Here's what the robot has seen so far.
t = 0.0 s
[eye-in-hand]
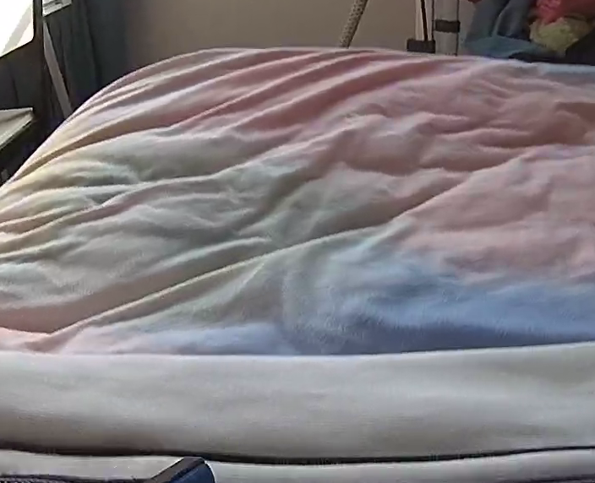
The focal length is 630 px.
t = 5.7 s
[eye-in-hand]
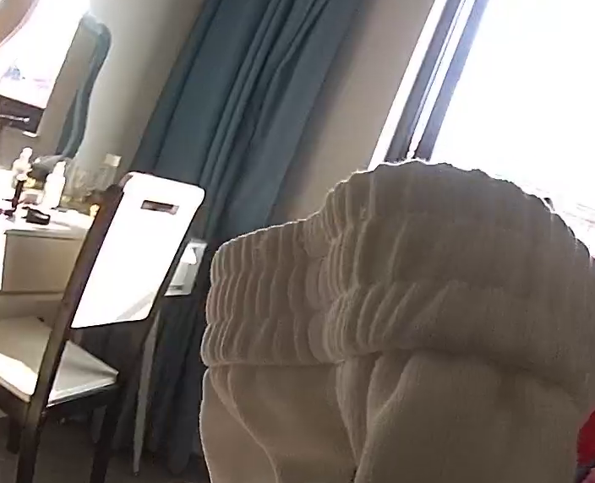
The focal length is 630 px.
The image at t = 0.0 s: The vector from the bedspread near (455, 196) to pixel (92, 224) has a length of 22.6 cm.
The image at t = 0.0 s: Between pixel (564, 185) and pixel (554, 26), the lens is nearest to pixel (564, 185).
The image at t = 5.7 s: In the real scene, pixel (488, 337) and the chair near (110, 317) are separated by 142.7 cm, point to point.
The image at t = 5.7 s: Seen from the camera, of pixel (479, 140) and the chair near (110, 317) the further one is pixel (479, 140).
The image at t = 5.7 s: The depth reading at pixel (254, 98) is 192.5 cm.
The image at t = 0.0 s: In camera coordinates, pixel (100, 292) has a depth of 32.5 cm.
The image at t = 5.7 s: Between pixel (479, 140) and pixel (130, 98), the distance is 110.3 cm.
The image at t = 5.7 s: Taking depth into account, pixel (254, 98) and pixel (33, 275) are 91.8 cm apart.
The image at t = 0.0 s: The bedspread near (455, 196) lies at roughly 38.9 cm from the camera.
